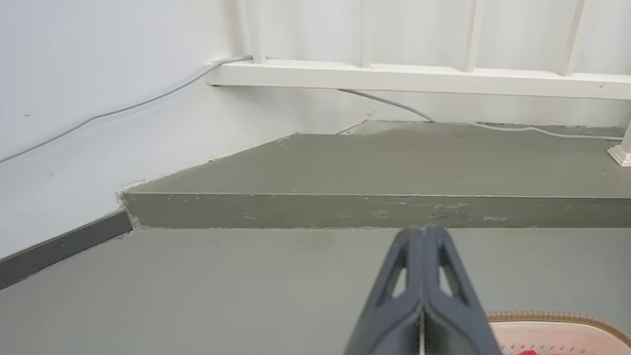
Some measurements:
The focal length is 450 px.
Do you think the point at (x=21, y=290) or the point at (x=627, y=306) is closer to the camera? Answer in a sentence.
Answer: Between the point at (x=627, y=306) and the point at (x=21, y=290), the nearer to the camera turns out to be the point at (x=627, y=306).
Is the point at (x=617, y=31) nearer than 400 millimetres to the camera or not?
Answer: no
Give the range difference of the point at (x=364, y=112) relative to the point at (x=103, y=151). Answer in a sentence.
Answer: With the point at (x=103, y=151) set to zero depth, the point at (x=364, y=112) sits at 317 millimetres.
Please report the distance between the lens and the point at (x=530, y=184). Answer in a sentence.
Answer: The camera is separated from the point at (x=530, y=184) by 821 millimetres.
